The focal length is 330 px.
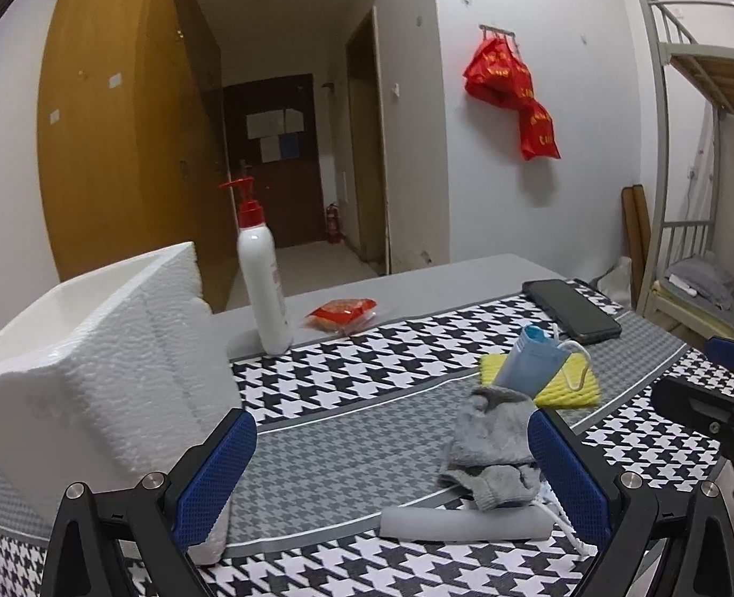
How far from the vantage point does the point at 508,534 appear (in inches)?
5.67

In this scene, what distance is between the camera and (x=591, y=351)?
303mm

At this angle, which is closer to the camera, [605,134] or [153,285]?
[153,285]

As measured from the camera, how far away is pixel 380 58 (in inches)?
65.35

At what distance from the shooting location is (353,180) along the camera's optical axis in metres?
2.831

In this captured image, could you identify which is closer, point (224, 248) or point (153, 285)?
point (153, 285)

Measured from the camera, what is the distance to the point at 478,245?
1451mm

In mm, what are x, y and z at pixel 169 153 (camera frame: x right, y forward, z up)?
(-1078, 1421, 788)

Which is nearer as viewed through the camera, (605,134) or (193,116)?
(605,134)

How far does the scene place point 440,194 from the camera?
4.583 ft

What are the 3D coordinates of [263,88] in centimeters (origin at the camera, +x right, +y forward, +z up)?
(-122.5, 306.6, 239.5)

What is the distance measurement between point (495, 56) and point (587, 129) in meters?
0.763

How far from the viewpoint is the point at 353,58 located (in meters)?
2.237

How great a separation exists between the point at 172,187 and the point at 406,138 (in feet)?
4.224

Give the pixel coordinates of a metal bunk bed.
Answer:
(660, 156)

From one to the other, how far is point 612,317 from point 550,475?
0.396 m

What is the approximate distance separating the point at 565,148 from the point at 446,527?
1818 millimetres

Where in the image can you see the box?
(96, 370)

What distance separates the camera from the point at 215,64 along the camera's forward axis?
8.116 feet
